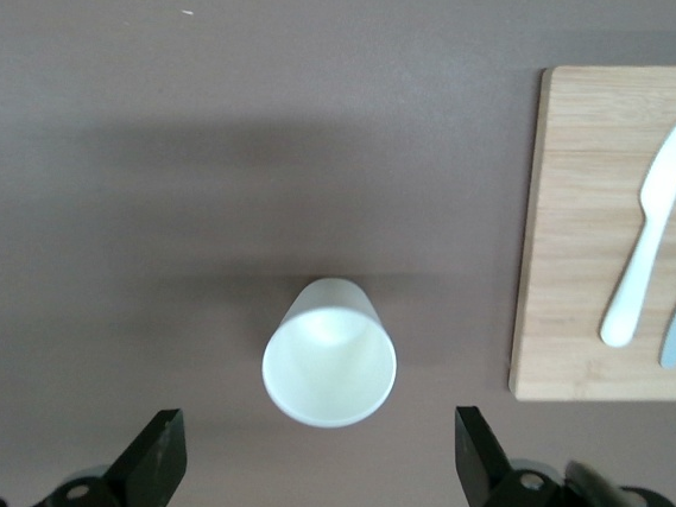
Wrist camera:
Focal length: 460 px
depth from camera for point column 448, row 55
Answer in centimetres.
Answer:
29.1 centimetres, roughly.
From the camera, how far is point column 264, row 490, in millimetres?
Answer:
I'd say 383 millimetres.
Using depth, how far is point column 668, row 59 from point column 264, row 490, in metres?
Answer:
0.435 metres or so.
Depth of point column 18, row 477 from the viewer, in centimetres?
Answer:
Looks like 38.1 centimetres.
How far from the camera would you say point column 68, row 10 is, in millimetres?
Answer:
About 288 millimetres.
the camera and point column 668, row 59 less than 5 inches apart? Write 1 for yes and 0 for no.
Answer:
0
